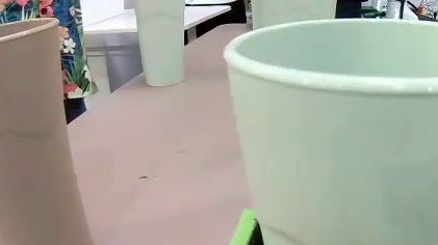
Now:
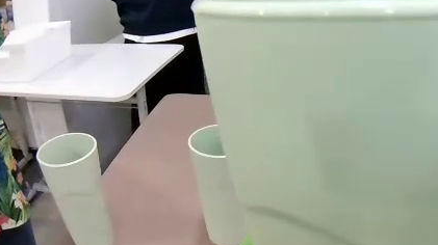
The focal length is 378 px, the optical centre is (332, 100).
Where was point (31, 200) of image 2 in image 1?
hidden
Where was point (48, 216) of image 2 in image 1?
hidden
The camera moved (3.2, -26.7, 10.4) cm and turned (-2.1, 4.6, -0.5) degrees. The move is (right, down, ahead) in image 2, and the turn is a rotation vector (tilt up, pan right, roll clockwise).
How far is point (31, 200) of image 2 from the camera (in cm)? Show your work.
Match in image 1: hidden, so can't triangulate
Depth by eye ≈ 164.0 cm
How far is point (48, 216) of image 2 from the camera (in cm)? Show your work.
Match in image 1: hidden, so can't triangulate
Depth by eye ≈ 155.8 cm
